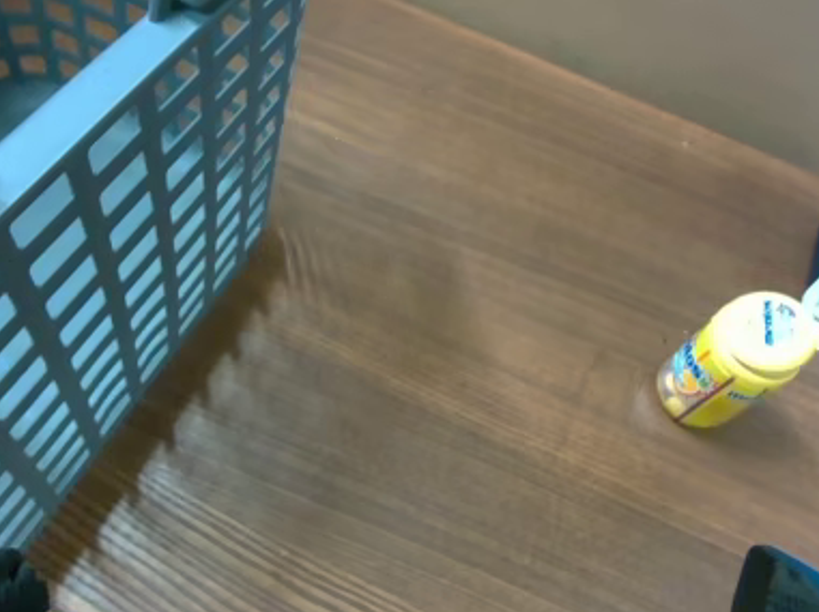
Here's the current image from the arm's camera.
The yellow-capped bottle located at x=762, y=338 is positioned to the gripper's right.
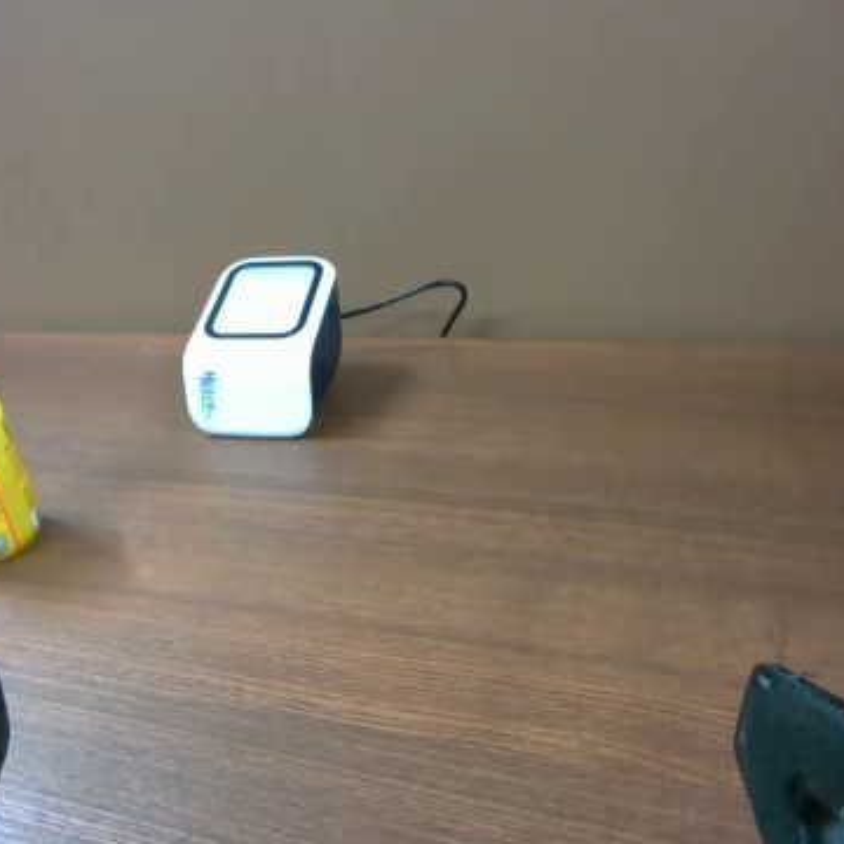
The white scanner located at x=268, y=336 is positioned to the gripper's left.
